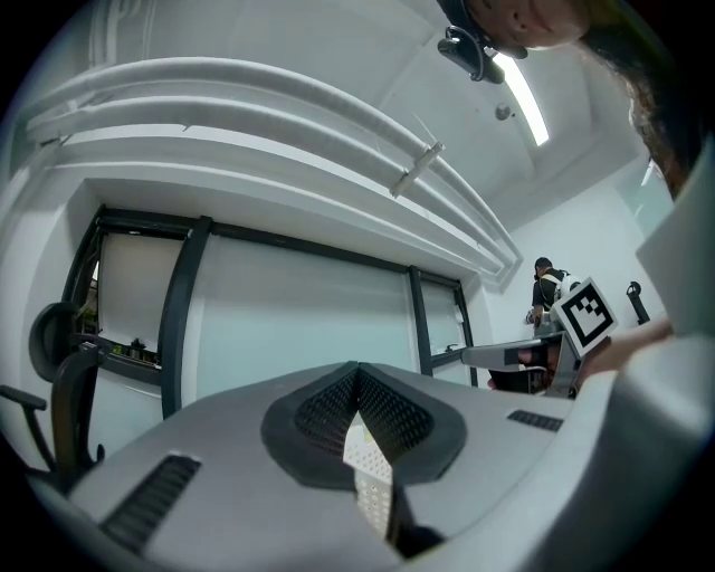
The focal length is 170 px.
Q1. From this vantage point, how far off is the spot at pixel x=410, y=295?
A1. 59.8 in

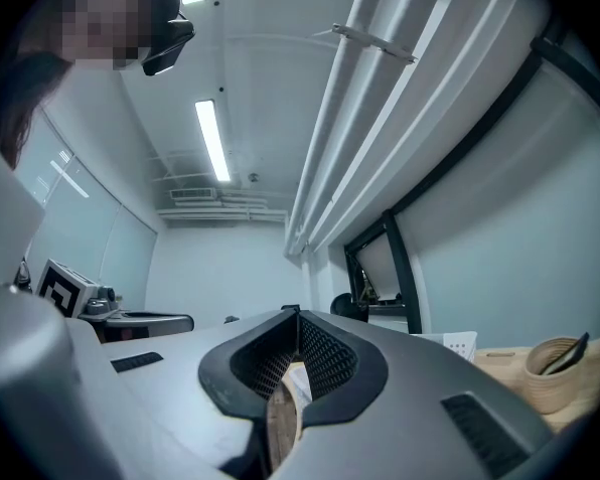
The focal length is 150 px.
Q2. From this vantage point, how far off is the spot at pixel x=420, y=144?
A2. 25.3 in

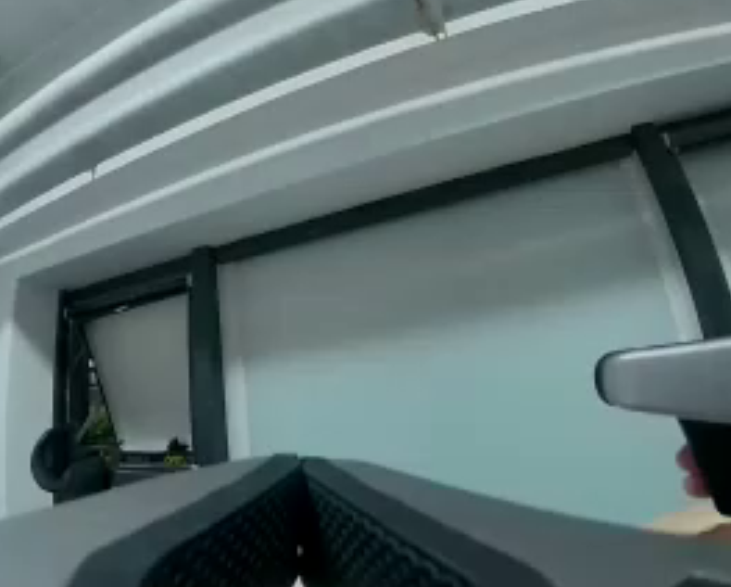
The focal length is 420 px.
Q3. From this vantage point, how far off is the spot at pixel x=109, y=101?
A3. 44.6 in

